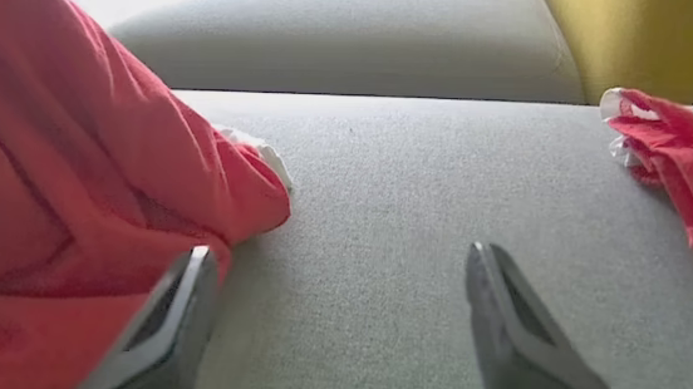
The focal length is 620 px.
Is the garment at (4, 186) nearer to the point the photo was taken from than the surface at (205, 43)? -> Yep.
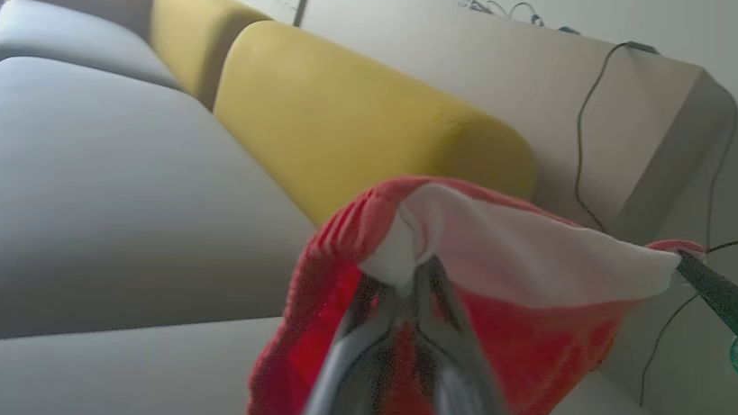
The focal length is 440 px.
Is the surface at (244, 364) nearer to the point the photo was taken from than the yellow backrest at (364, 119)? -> Yep.
